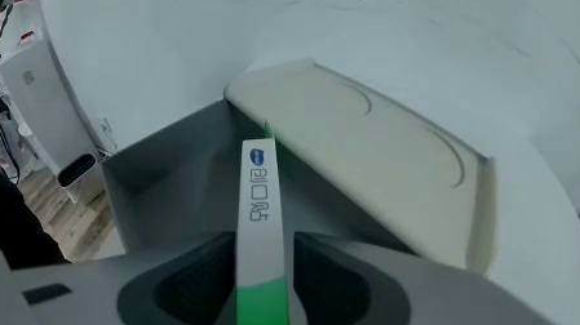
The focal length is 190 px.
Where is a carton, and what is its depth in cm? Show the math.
Location: (261, 223)
Edge pixels: (236, 237), (283, 236)
Apparent span = √((283 − 236)² + (237 − 236)²) = 47 px
Actual span ≈ 2.4 cm
Distance from the camera = focal length × actual span ÷ apparent span = 190 × 2.4 ÷ 47 = 9.7 cm
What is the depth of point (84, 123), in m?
0.96
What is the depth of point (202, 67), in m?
0.51
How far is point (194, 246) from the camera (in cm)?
7.9
